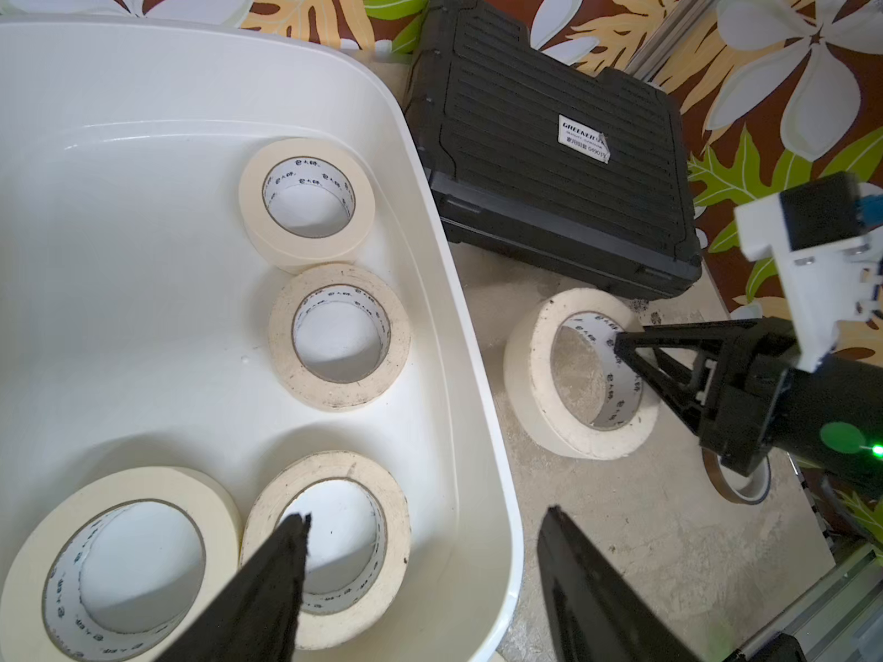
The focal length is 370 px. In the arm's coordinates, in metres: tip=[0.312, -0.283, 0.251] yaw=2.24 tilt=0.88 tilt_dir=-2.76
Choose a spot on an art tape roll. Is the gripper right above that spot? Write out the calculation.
Art tape roll: pixel (47, 626)
Going straight down, the gripper lands at: (338, 496)
Gap right in the image ≈ -0.157 m
Gap up in the image ≈ -0.058 m
Image right, in the arm's axes = (cos(yaw), sin(yaw)) = (cos(2.24), sin(2.24)) = (-0.620, 0.784)
Image up, in the arm's axes = (-sin(yaw), cos(yaw)) = (-0.784, -0.620)
Move = gap right * image right + gap up * image up = -0.157 * (-0.620, 0.784) + (-0.058) * (-0.784, -0.620) = (0.143, -0.087) m
Goal = tip + move = (0.312, -0.283) + (0.143, -0.087) = (0.455, -0.370) m
Length of the move = sqrt(0.143^2 + (-0.087)^2) = 0.167 m
Lined up (within 0.02 m)? 0.167 >= 0.02, so no
